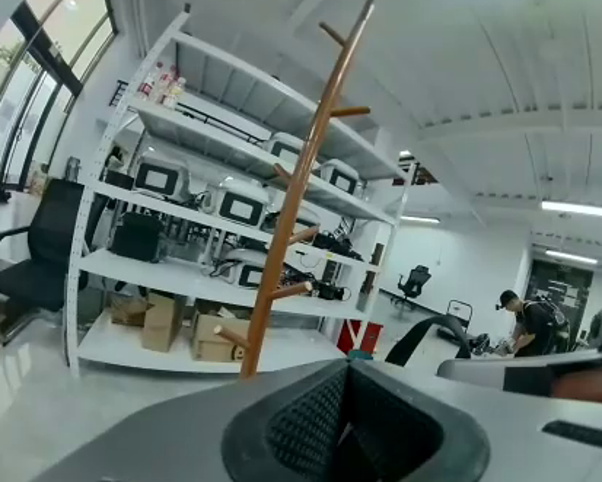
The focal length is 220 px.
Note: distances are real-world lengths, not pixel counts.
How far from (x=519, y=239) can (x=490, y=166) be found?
234.0cm

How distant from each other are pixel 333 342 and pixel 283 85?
211.4 cm

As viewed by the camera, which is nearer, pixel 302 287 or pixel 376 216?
pixel 302 287

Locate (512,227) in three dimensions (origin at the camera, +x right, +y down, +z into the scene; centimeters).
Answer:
(448.8, -36.1, 340.5)

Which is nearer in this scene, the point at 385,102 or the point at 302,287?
the point at 302,287

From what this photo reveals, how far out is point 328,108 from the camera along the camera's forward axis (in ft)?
1.31

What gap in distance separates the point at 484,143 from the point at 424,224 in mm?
3446

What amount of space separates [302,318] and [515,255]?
179.55 inches

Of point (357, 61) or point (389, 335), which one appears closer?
point (357, 61)

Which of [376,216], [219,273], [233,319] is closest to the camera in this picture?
[233,319]

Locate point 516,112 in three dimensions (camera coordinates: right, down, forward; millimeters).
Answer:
(1987, -1307, 1327)

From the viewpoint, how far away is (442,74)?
1506 millimetres

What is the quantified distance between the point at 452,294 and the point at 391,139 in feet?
12.71

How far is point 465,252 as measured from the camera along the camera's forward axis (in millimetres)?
4130

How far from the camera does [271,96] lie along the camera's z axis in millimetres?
1278

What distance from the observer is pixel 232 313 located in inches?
52.84

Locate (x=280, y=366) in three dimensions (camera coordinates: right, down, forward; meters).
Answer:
(-0.161, 0.847, 1.373)

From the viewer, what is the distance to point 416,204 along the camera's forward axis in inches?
201.29

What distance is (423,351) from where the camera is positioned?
255.7 centimetres

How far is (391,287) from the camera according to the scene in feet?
17.87

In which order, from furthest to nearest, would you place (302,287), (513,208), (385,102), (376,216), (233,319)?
(513,208) → (385,102) → (376,216) → (233,319) → (302,287)

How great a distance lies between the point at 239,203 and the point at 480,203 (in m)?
4.10

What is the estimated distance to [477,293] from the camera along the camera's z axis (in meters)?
3.67
